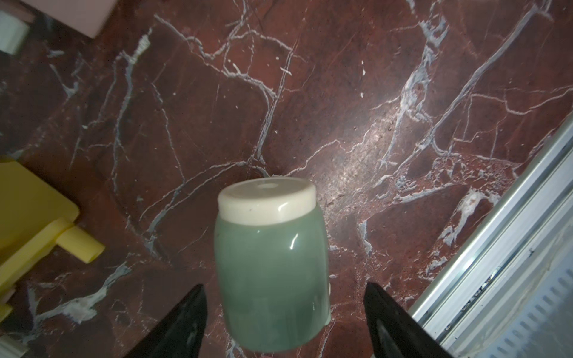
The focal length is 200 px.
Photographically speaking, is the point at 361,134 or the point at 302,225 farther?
the point at 361,134

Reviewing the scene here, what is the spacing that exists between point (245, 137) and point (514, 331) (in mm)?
325

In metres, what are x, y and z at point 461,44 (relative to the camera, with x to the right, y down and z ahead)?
(0.137, -0.098, 0.157)

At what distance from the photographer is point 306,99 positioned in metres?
0.15

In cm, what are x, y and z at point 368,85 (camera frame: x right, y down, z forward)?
(6.3, -6.7, 15.5)

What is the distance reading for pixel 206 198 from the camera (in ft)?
0.52

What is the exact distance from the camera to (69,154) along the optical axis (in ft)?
0.47

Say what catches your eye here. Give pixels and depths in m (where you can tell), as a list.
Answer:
- yellow sharpener (28, 210)
- green sharpener (269, 263): 0.082 m

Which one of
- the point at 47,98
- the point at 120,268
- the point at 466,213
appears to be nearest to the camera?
the point at 47,98

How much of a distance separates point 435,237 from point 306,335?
0.525 feet

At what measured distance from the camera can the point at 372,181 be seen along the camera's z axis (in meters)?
0.17

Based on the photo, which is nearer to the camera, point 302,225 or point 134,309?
point 302,225

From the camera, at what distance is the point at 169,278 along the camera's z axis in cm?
16.8

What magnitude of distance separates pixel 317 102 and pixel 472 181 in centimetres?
15.5

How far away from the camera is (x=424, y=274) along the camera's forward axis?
0.19 m

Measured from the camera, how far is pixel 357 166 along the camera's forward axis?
0.544ft

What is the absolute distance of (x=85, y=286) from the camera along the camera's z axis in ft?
0.53

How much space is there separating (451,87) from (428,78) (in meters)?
0.02
